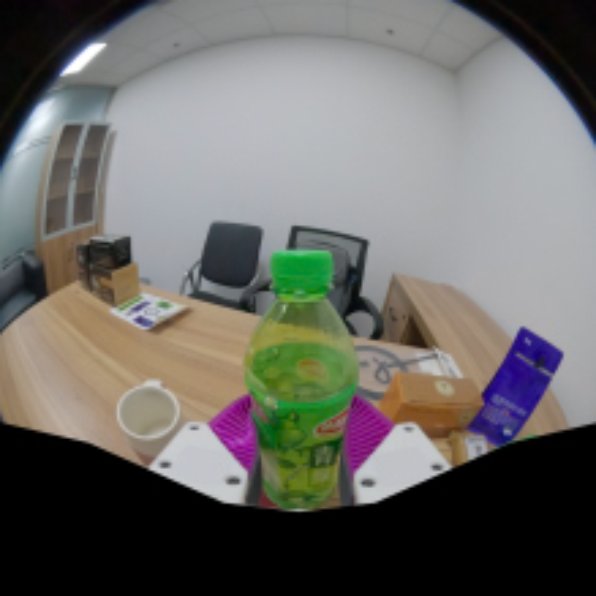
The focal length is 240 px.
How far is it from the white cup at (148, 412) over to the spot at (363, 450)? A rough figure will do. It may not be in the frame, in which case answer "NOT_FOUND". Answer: 25 cm.
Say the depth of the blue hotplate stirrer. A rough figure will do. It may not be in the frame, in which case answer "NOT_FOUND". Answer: NOT_FOUND
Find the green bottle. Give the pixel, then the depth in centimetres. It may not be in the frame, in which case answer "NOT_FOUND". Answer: (300, 374), 9 cm
